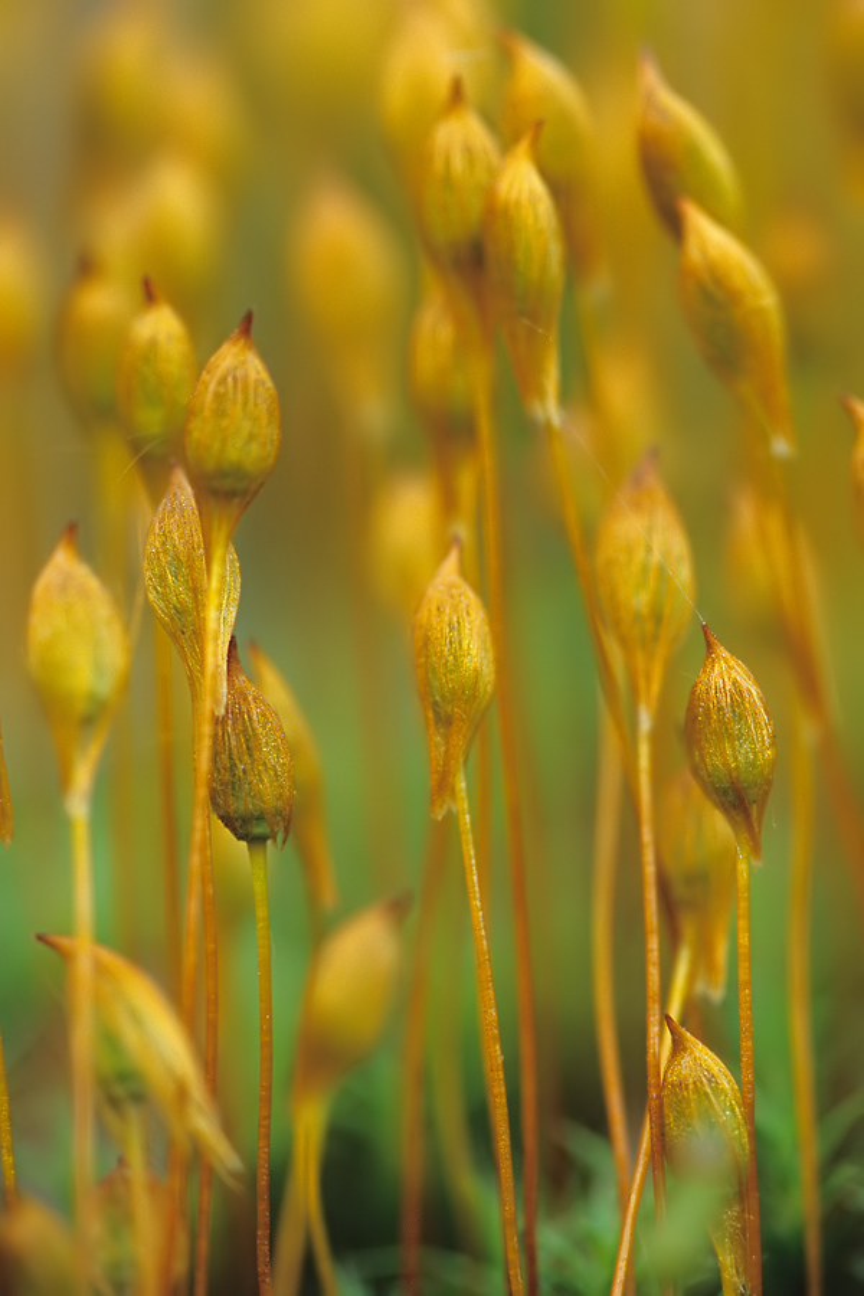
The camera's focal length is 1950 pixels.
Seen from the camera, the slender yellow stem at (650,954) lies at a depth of 47 mm.
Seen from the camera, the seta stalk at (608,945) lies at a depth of 58 mm.
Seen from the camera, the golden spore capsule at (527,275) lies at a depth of 49 mm.
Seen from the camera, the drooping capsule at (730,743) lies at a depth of 46 mm.
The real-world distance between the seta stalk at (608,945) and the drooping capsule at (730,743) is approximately 14 mm.
